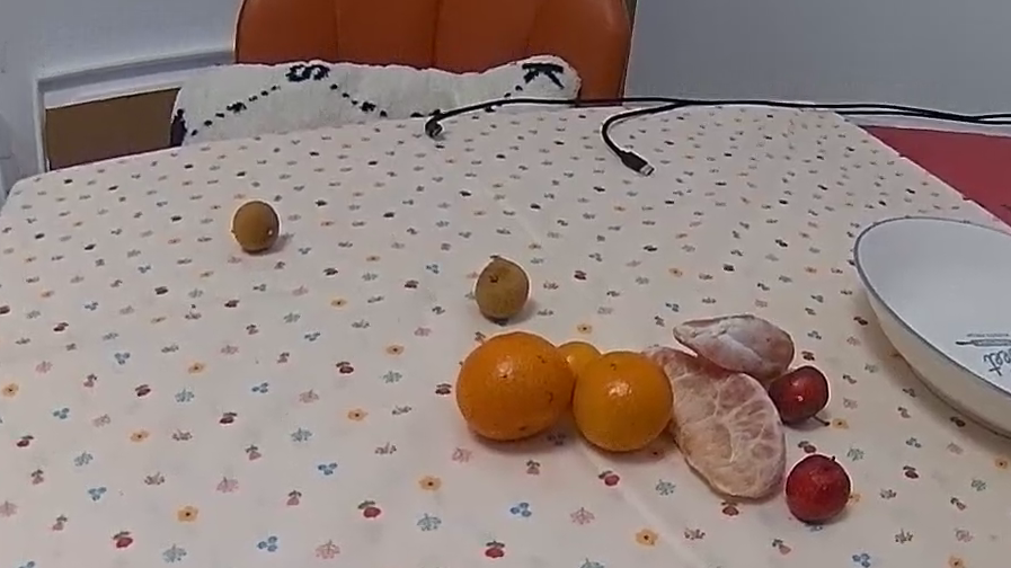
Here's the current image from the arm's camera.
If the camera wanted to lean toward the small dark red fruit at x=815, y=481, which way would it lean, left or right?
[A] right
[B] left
[A] right
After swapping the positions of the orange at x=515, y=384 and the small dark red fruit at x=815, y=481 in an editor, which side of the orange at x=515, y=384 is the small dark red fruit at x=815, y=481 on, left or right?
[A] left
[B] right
[A] left
